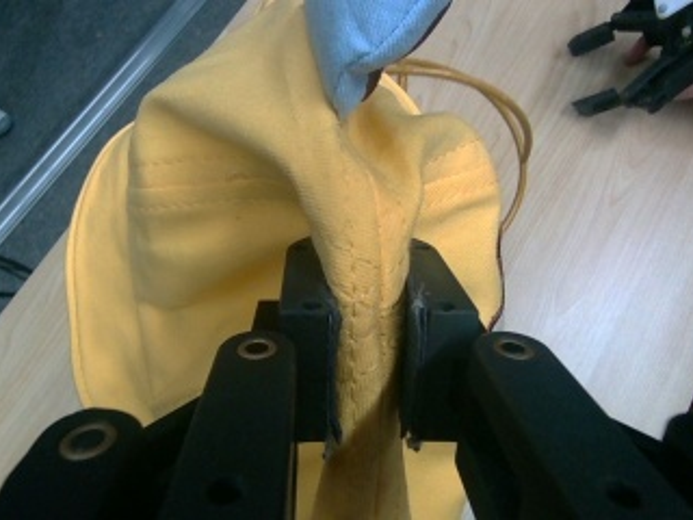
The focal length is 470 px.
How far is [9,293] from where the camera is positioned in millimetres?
1092

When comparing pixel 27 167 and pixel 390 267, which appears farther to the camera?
pixel 27 167

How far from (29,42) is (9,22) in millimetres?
112

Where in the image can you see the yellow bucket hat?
(289,206)

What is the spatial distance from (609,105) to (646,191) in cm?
9.3

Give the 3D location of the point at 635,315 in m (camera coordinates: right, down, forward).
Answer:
(0.263, 0.050, 0.446)

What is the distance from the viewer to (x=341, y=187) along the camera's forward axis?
0.086m

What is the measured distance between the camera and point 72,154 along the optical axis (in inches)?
47.64

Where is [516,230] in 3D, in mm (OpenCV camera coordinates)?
(165, -29, 472)

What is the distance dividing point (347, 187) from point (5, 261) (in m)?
1.341

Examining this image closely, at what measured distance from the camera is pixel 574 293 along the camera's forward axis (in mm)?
453

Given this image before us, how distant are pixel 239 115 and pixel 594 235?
45.5 centimetres

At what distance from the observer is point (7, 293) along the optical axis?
109.1cm

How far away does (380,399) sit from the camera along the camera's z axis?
8.9 centimetres

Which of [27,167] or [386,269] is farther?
[27,167]

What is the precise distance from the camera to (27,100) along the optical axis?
1266mm

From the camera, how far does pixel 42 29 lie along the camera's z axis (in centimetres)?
134.3

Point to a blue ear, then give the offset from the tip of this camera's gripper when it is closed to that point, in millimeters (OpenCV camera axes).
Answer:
(364,35), offset (1, -42, -29)

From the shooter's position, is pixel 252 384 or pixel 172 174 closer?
pixel 252 384
